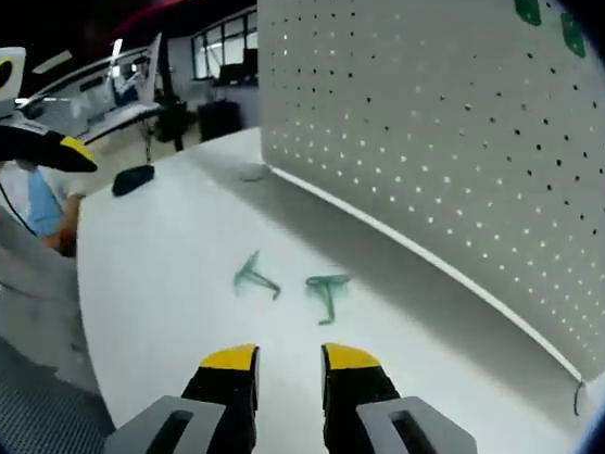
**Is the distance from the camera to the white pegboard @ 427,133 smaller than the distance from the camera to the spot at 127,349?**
no

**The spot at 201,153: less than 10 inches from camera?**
no

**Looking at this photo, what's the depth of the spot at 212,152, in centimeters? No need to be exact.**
about 47 centimeters

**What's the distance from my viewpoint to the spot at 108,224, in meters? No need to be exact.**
about 0.27 meters

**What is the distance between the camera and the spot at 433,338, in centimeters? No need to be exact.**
about 17 centimeters

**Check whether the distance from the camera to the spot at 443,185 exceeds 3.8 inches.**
yes

